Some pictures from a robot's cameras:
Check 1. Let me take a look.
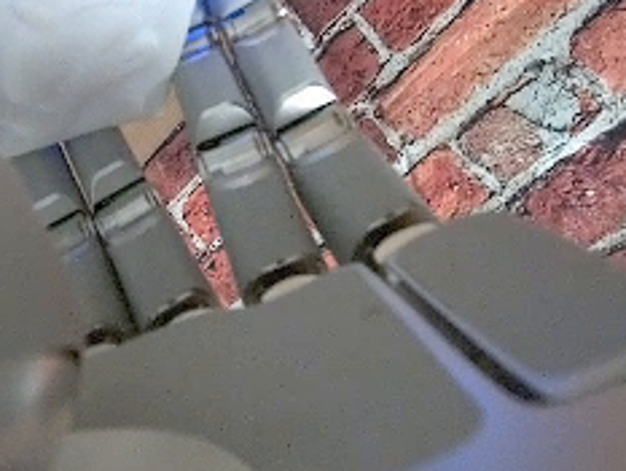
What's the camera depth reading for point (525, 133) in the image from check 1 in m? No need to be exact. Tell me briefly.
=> Roughly 0.56 m from the viewpoint.
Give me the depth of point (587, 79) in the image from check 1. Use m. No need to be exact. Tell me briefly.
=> Its depth is about 0.54 m.
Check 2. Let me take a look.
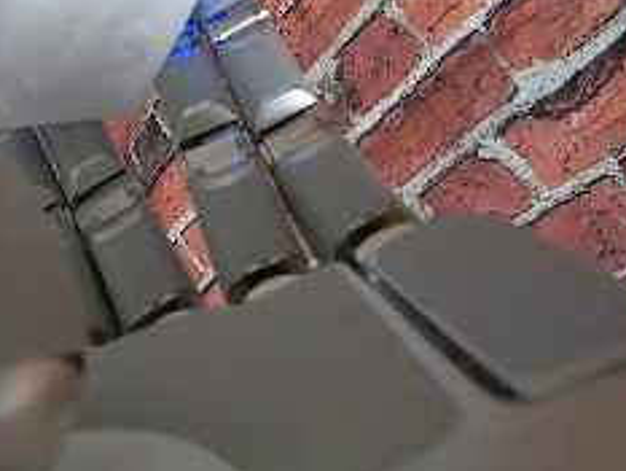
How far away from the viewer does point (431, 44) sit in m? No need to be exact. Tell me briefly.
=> About 0.55 m from the camera.
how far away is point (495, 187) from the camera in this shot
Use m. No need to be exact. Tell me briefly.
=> Its depth is about 0.56 m.
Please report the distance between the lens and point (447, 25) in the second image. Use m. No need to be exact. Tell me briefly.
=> Looks like 0.54 m.
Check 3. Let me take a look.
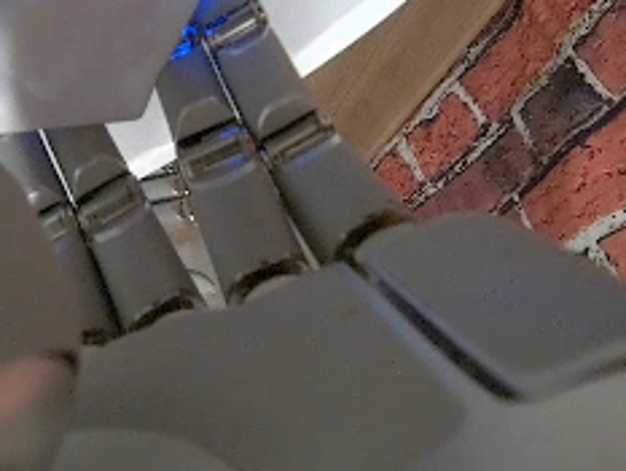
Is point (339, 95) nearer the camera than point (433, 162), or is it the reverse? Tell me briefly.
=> Point (339, 95), by the look of it.
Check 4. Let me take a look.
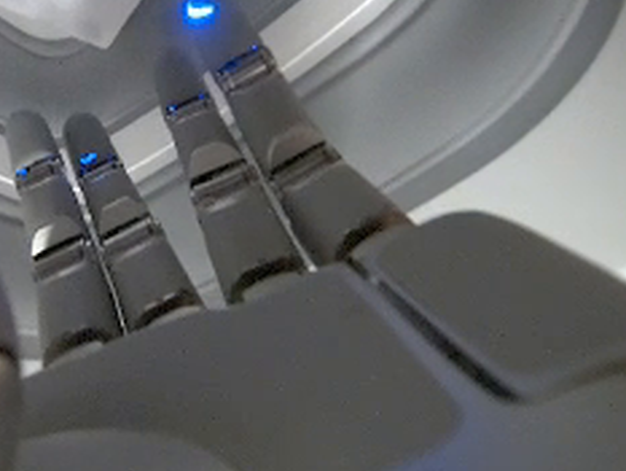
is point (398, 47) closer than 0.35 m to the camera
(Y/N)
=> Y
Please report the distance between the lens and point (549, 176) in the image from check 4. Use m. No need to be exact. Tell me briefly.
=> About 0.17 m from the camera.
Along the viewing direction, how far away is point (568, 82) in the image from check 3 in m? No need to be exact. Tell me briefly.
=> Roughly 0.61 m.
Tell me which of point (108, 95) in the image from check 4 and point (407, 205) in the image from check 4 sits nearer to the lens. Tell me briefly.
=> Point (407, 205) in the image from check 4 is closest.
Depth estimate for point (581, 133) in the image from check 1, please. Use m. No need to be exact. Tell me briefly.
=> 0.55 m from the camera.
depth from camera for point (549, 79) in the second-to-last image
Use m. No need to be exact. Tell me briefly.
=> Its depth is about 0.62 m.
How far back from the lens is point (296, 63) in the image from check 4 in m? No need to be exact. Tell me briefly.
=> 0.21 m or so.
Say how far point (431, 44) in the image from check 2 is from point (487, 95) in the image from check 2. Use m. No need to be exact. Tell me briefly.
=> Somewhere around 0.06 m.
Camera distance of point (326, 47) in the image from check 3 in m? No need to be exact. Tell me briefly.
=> Roughly 0.21 m from the viewpoint.
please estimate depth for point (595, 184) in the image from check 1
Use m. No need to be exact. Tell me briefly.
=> 0.55 m, roughly.
